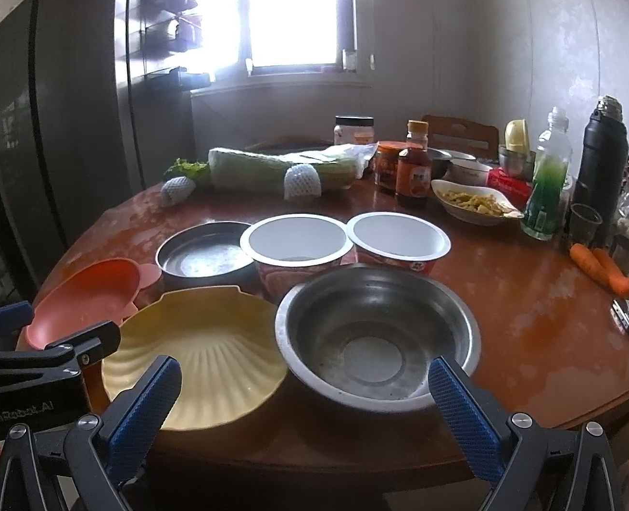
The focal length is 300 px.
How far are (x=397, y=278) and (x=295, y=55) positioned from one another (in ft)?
5.021

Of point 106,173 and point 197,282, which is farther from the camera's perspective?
point 106,173

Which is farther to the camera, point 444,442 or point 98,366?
point 98,366

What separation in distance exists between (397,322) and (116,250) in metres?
0.398

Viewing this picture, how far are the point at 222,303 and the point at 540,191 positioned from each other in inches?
19.77

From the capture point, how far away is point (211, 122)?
1.371 m

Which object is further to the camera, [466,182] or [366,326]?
[466,182]

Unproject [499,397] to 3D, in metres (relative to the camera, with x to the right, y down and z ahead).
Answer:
(0.146, 0.109, 0.180)

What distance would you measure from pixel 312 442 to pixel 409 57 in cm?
161.4

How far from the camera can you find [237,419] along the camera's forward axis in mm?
146

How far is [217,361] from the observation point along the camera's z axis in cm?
21.3

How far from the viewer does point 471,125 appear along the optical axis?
1197 millimetres

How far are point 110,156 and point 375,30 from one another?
1.312m

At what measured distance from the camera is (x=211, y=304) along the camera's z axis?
25.2 centimetres

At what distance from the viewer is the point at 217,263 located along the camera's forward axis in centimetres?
34.2

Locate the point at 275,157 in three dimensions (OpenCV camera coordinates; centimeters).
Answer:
(-7.0, -17.9, 52.2)

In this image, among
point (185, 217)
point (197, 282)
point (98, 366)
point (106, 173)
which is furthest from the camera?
point (106, 173)

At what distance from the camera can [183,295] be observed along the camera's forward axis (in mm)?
249

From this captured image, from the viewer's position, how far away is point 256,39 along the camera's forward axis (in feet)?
4.124

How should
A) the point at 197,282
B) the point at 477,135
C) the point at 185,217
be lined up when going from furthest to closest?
the point at 477,135 > the point at 185,217 > the point at 197,282

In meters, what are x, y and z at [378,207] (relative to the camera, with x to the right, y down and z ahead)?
(0.110, -0.082, 0.499)

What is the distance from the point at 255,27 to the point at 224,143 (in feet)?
2.272

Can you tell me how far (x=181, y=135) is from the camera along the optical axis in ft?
4.037
